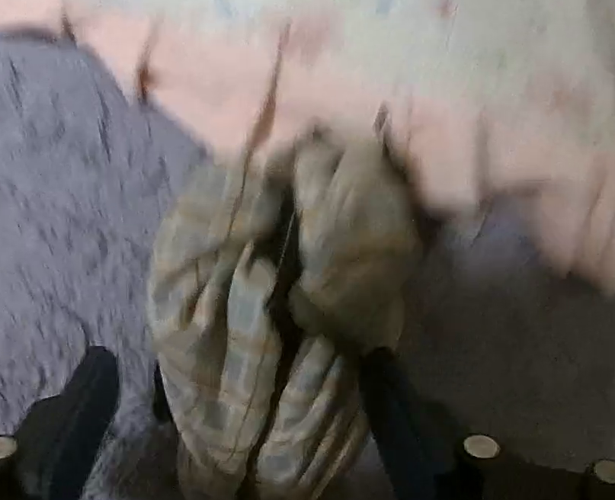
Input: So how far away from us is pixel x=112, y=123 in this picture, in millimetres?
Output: 164
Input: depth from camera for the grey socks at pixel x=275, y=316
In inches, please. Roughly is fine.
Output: 4
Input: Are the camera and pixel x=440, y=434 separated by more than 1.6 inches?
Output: yes
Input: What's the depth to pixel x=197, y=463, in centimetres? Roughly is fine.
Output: 10
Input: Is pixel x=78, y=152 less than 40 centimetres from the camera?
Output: yes
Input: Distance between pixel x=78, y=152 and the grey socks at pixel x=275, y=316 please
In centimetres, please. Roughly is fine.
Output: 11
